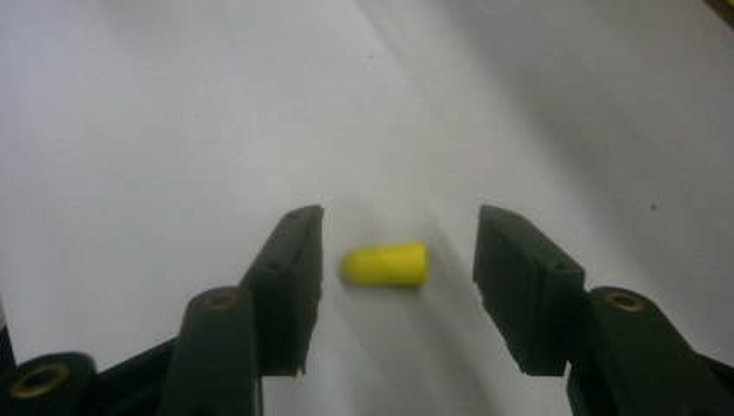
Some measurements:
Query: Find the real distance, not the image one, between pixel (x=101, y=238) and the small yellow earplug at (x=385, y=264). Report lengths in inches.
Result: 3.7 in
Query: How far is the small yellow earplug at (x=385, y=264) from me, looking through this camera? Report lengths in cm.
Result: 10.9 cm
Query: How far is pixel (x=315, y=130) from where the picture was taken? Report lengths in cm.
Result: 13.5 cm
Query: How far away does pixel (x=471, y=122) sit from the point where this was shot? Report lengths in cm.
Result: 13.7 cm
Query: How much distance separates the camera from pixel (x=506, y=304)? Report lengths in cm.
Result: 8.1 cm
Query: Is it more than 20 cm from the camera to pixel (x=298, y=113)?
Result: no
